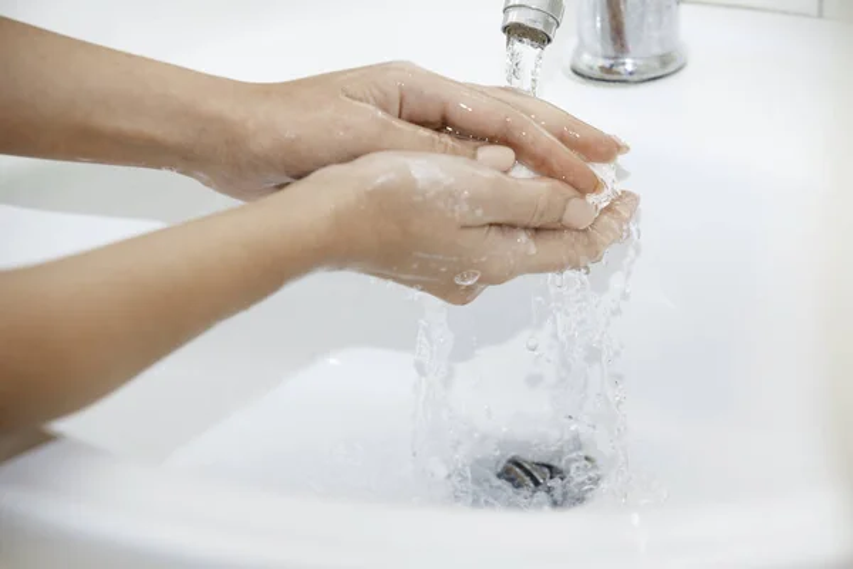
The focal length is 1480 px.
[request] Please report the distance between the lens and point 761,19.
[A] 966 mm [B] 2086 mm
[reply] [A]
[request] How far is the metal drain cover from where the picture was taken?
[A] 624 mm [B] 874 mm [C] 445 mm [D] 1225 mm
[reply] [B]
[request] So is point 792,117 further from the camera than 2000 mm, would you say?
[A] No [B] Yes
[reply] [A]
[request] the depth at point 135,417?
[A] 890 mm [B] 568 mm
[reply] [A]
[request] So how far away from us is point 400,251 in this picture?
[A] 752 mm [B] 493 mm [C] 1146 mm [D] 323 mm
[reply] [A]
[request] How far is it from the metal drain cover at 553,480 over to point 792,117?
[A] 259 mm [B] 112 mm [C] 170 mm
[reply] [A]
